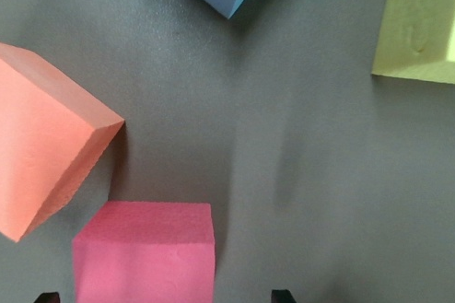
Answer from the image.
Which direction, right or left, would a robot push the yellow block @ x=430, y=40 to get it to the red block @ x=144, y=255?
Answer:
left
As pictured, is the orange block @ x=6, y=134 to the right or the left of the gripper fingers?
Answer:
left
quick one: in the image, would the orange block @ x=6, y=134 go down or up to get to the yellow block @ x=430, y=40?
Answer:
up
When the orange block @ x=6, y=134 is moved to the red block @ x=144, y=255, is the motion up or down in the image?
Answer:
down
